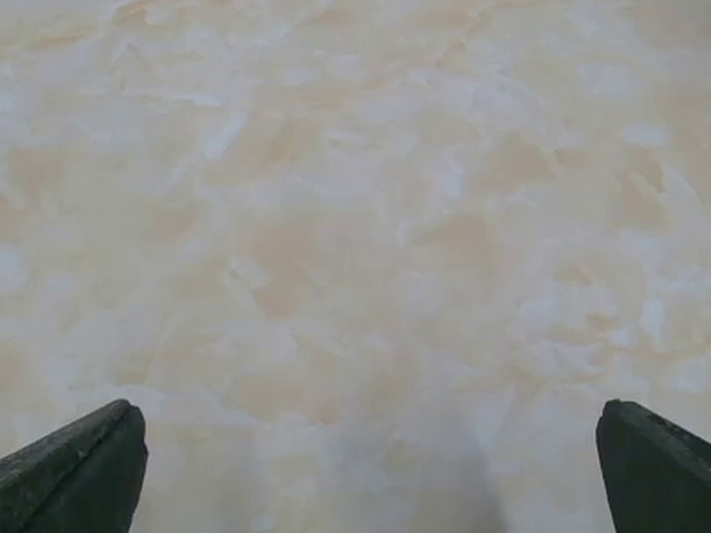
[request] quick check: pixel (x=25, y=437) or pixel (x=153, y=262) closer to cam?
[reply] pixel (x=25, y=437)
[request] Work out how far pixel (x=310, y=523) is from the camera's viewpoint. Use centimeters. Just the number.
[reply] 20
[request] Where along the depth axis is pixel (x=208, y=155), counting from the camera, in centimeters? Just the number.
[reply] 28
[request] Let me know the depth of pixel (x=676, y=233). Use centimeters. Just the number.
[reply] 26
